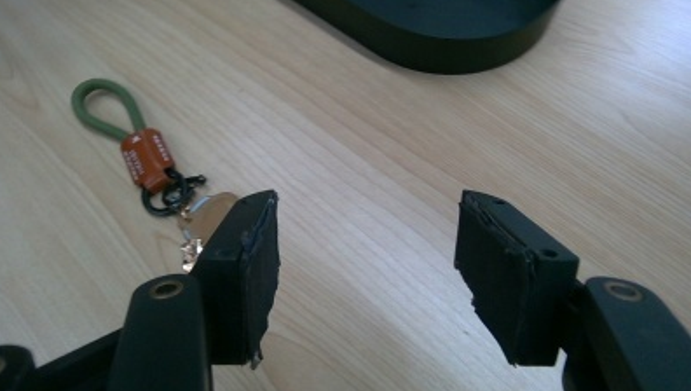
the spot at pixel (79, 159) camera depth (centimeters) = 23.1
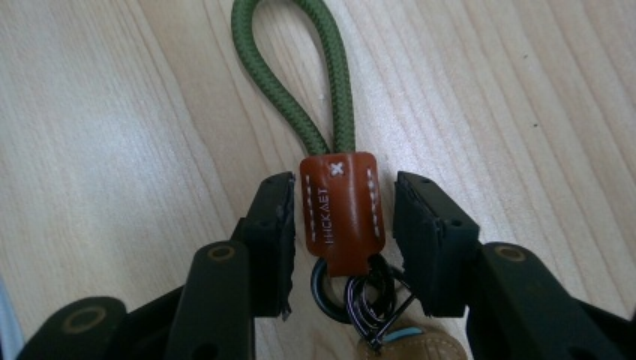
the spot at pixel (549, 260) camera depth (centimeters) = 11.1
